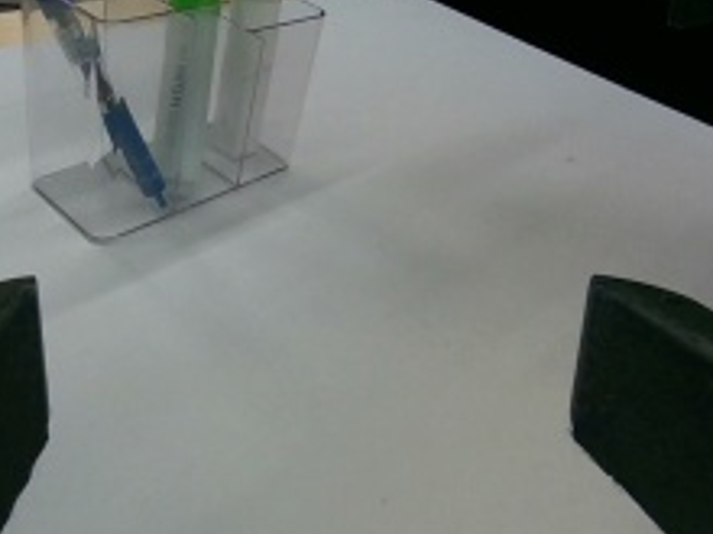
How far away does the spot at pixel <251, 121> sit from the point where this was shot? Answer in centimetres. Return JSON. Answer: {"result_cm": 32.7}
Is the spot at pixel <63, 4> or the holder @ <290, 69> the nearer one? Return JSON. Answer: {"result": "spot at pixel <63, 4>"}
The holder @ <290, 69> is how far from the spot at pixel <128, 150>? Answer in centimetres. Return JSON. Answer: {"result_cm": 9.1}
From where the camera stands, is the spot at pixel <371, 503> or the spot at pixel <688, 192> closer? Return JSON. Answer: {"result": "spot at pixel <371, 503>"}
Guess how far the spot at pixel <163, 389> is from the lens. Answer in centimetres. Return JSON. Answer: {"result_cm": 24.8}
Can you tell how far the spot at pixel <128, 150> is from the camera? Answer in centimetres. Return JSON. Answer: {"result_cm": 27.8}
